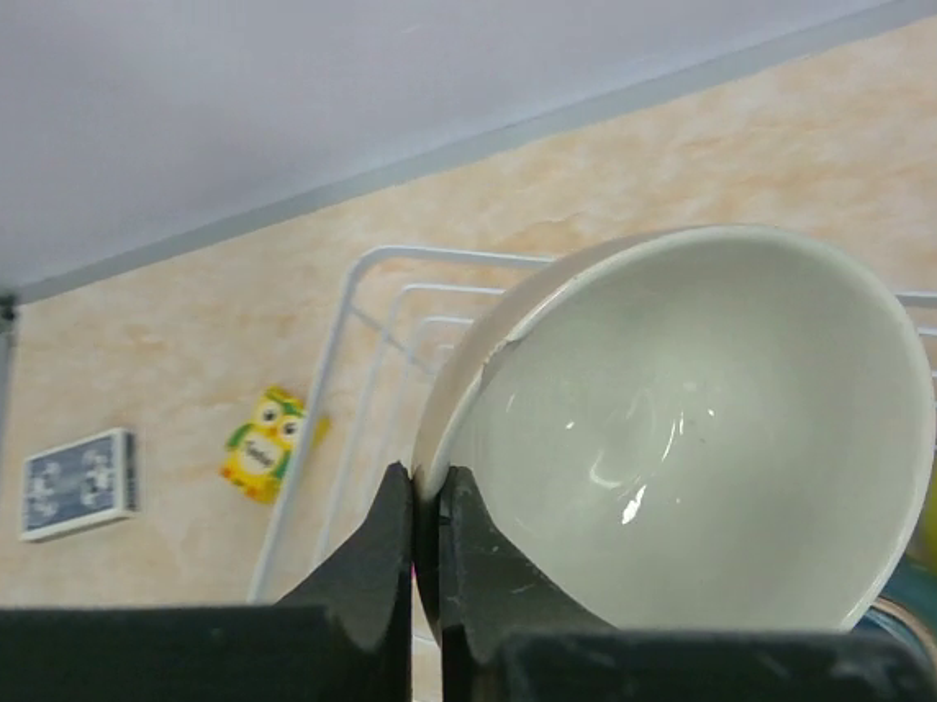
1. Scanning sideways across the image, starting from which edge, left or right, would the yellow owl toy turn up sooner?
left
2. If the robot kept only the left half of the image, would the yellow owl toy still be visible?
yes
